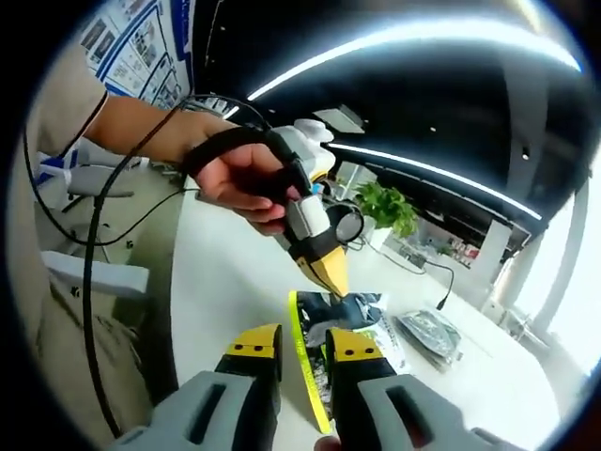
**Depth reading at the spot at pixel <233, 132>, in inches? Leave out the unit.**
6.5

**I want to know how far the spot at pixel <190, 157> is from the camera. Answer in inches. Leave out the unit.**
6.4

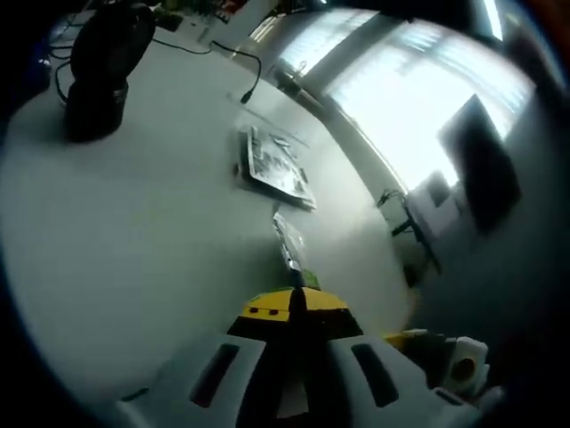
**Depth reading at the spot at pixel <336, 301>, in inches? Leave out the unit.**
3.6

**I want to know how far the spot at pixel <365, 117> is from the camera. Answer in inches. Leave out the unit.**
60.6

